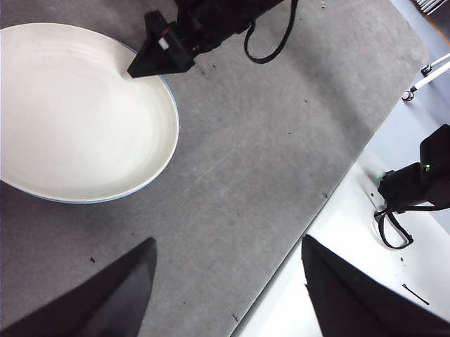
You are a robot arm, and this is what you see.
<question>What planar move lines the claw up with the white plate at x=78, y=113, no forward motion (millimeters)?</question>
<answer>153 mm to the left, 11 mm up.</answer>
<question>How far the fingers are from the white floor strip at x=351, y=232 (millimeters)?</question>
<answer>387 mm.</answer>
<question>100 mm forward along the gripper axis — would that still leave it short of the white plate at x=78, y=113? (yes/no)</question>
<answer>Yes.</answer>
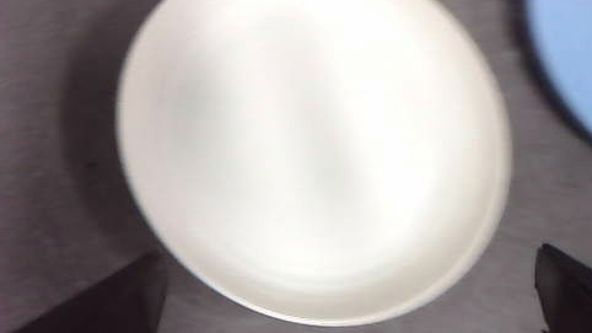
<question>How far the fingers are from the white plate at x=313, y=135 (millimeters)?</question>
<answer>188 mm.</answer>
